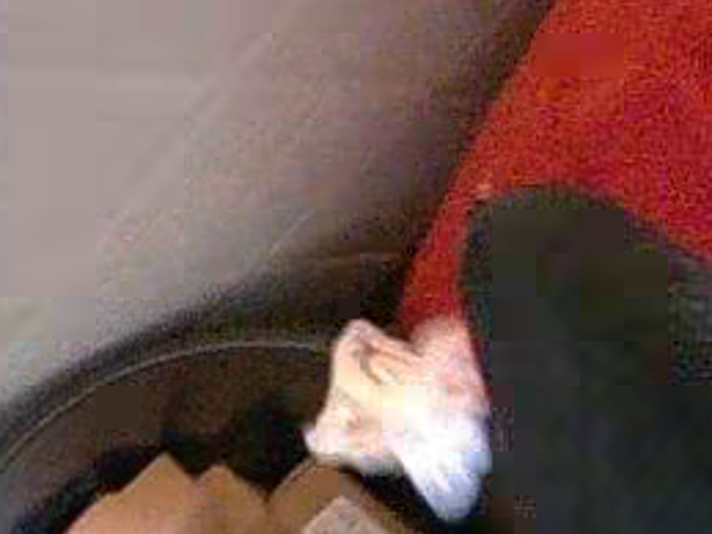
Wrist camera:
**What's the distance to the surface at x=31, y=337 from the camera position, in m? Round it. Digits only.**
0.42

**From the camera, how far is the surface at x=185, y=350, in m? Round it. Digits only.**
0.47

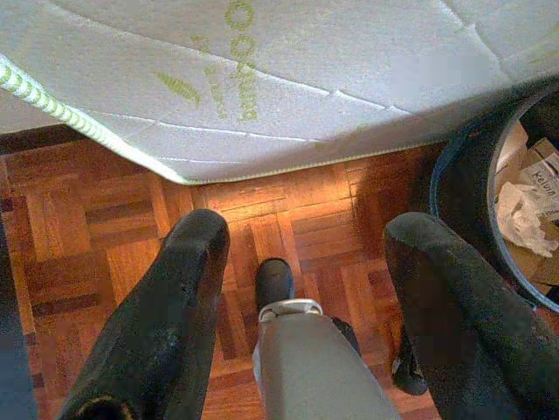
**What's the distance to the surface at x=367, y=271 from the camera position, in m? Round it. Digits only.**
0.66

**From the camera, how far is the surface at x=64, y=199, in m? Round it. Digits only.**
0.65

